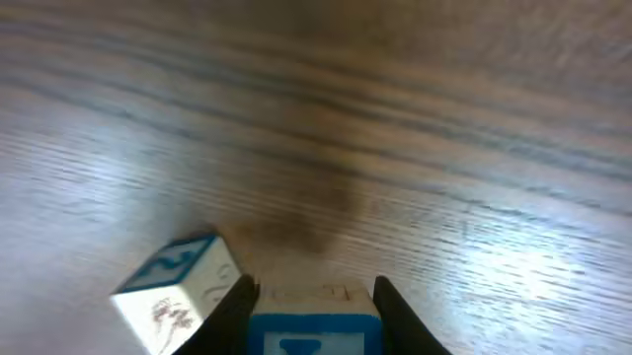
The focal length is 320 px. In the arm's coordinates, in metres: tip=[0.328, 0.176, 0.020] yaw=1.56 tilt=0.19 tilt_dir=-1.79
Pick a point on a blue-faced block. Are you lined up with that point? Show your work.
Blue-faced block: pixel (314, 325)
Spot straight below the gripper: (325, 244)
Offset right in the image ≈ 0.005 m (as if seen from straight overhead; perspective puts the point's pixel left of the landing spot)
Offset up in the image ≈ 0.012 m (as if seen from straight overhead; perspective puts the point's pixel below the landing spot)
Image right, in the arm's axes = (cos(yaw), sin(yaw)) = (cos(1.56), sin(1.56)) = (0.011, 1.000)
Image up, in the arm's axes = (-sin(yaw), cos(yaw)) = (-1.000, 0.011)
Move = offset right · image right + offset up · image up = 0.005 · (0.011, 1.000) + 0.012 · (-1.000, 0.011) = (-0.012, 0.005) m
Target = tip + move = (0.328, 0.176) + (-0.012, 0.005) = (0.316, 0.181) m
Length of the move = √((-0.012)² + 0.005²) = 0.013 m
Lined up (within 0.02 m)? 0.013 < 0.02, so yes
